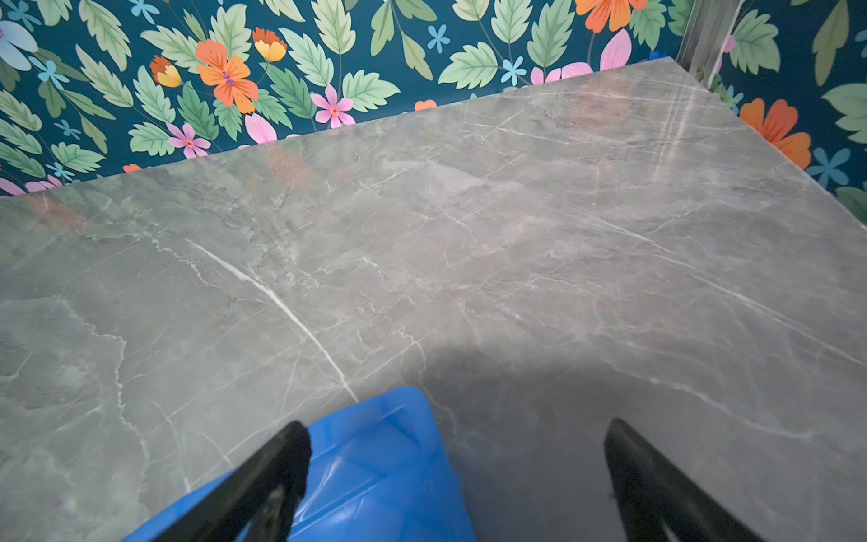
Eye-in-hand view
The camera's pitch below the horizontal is 49 deg.
